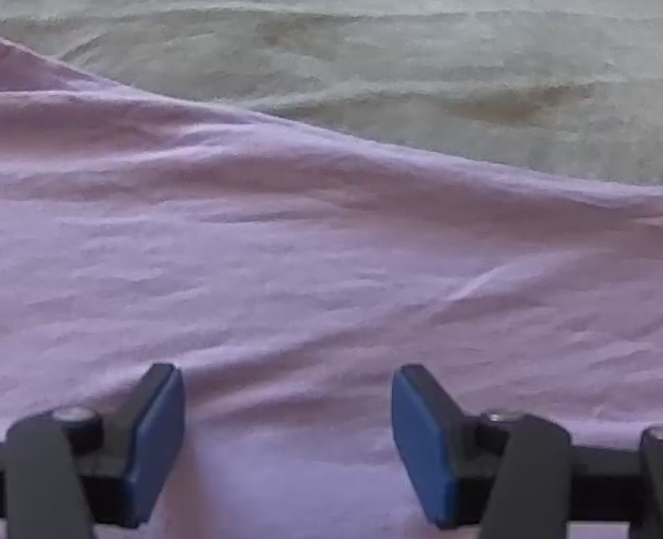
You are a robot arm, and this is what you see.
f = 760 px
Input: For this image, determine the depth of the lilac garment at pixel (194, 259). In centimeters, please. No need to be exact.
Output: about 19 centimeters
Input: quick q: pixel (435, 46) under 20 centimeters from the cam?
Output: no
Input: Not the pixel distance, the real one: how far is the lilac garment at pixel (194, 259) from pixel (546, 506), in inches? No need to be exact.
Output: about 5 inches
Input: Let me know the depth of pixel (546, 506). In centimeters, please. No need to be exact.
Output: about 8 centimeters
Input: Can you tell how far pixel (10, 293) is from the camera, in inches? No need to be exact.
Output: about 7 inches
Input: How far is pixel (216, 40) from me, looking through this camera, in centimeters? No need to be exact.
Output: about 27 centimeters
